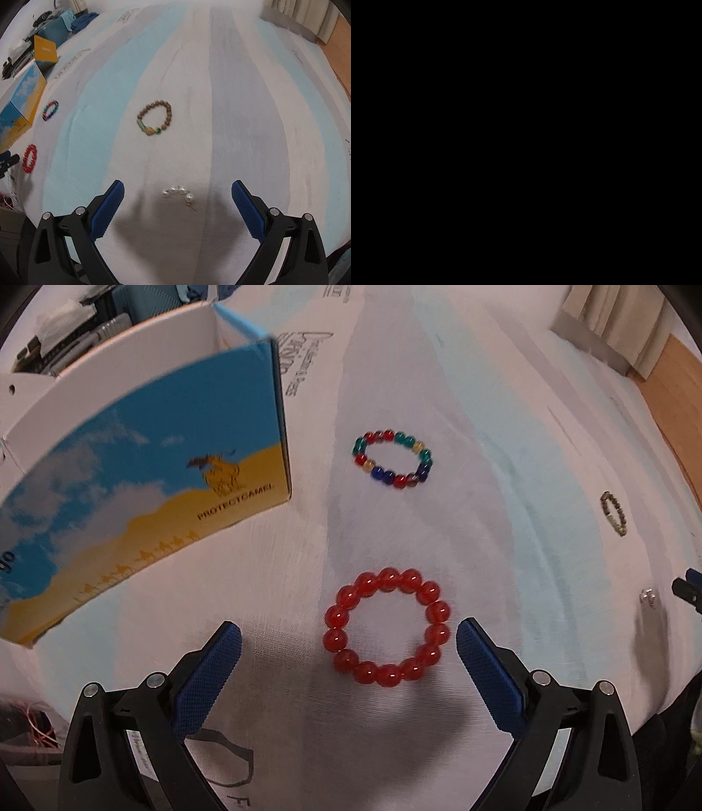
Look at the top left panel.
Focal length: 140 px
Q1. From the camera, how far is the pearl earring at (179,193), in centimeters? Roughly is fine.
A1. around 17 cm

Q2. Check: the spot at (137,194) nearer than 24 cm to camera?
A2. yes

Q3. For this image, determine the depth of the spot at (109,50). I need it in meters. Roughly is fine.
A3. around 0.37 m

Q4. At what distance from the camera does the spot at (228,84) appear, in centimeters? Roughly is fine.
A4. around 26 cm

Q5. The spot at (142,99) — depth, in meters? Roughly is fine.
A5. around 0.24 m

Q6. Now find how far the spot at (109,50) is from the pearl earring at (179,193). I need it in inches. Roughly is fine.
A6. around 20 in

